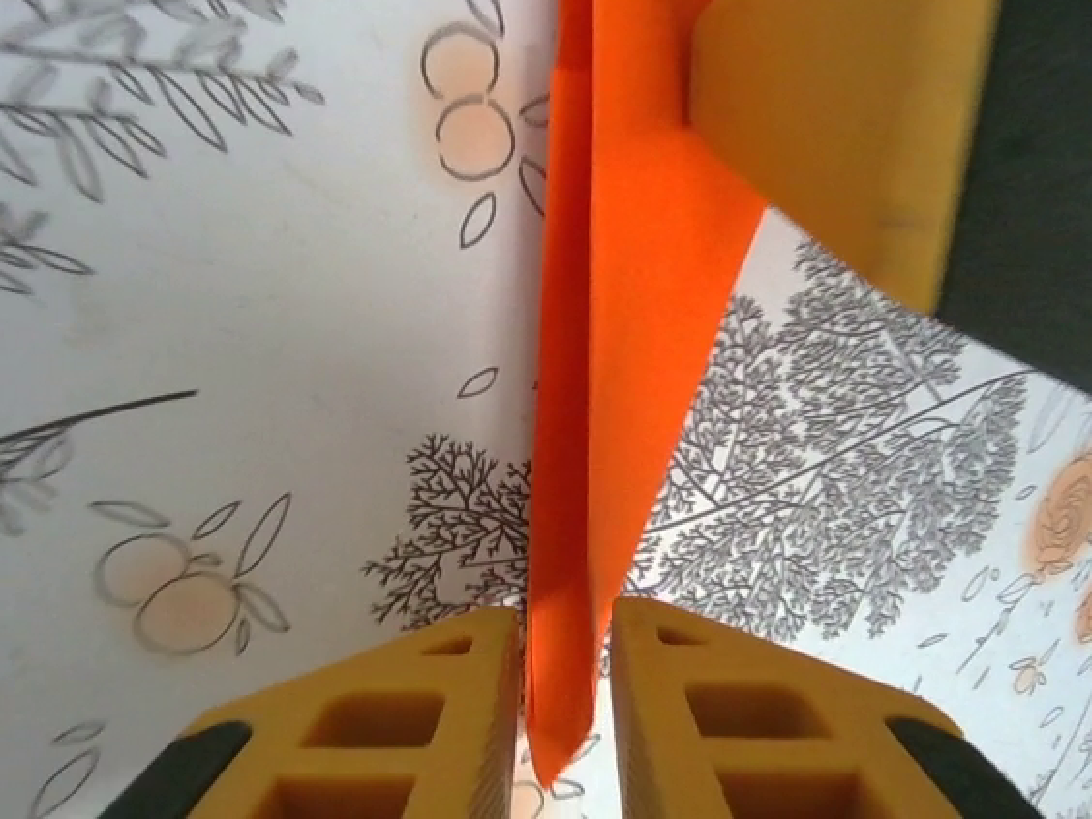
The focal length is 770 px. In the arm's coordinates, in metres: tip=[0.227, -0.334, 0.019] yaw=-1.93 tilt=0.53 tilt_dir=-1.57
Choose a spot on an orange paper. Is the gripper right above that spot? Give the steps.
Orange paper: pixel (649, 223)
Spot straight below the gripper: (529, 599)
Gap right in the picture: about 0.018 m
Gap up in the picture: about 0.048 m
Picture right, in the arm's axes = (cos(yaw), sin(yaw)) = (cos(-1.93), sin(-1.93)) = (-0.352, -0.936)
Picture up, in the arm's axes = (-sin(yaw), cos(yaw)) = (0.936, -0.352)
Move = gap right * picture right + gap up * picture up = 0.018 * (-0.352, -0.936) + 0.048 * (0.936, -0.352) = (0.039, -0.034) m
Goal = tip + move = (0.227, -0.334) + (0.039, -0.034) = (0.266, -0.368) m
Distance to move = sqrt(0.039^2 + (-0.034)^2) = 0.052 m
Lined up (within 0.02 m)? 0.052 >= 0.02, so no
